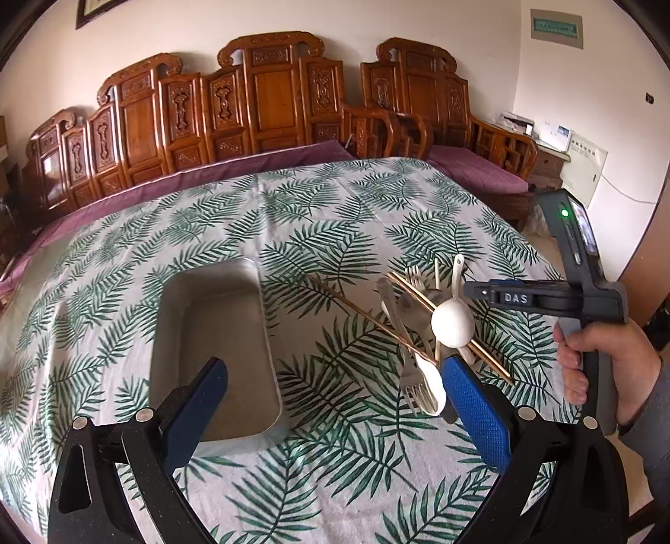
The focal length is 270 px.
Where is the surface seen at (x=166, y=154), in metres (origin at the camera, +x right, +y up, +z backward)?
(-0.835, 0.593, -1.033)

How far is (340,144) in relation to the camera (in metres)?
1.184

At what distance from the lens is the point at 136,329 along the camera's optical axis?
285mm

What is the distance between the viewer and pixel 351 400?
0.235 metres

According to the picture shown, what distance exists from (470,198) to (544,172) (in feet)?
3.856

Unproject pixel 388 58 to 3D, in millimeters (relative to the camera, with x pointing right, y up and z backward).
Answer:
(289, 1163, -1071)

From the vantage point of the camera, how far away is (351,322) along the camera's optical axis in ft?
1.005

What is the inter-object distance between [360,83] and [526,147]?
3.033 feet

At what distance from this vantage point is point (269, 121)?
1119mm

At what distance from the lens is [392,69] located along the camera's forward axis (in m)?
1.109

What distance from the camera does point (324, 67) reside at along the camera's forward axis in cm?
104.1

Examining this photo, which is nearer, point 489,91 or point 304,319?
point 304,319

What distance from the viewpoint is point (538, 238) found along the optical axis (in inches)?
53.91

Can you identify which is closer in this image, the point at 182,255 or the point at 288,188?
the point at 182,255

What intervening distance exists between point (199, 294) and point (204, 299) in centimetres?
1.0

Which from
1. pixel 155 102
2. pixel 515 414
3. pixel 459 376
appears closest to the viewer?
pixel 515 414

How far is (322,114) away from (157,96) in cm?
86.6

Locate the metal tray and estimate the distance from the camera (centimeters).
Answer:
(214, 318), 30.4 centimeters
